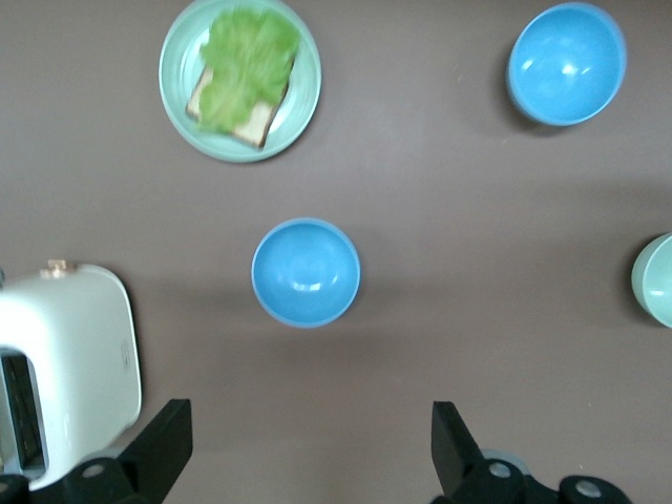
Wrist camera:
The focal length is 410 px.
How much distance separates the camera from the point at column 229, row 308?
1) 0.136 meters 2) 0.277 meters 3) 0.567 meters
3) 0.567 meters
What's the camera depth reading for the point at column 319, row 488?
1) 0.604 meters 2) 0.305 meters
1) 0.604 meters
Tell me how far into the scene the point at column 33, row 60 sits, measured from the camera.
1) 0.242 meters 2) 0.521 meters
2) 0.521 meters
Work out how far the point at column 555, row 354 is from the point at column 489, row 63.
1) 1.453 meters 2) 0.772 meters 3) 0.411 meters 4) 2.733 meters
3) 0.411 meters
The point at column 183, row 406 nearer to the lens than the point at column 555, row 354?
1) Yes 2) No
1) Yes
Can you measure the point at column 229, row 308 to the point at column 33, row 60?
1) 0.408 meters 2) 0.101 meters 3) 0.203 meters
1) 0.408 meters
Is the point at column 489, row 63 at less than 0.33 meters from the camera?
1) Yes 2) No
2) No
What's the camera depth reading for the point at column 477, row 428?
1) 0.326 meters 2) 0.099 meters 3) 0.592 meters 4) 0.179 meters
3) 0.592 meters
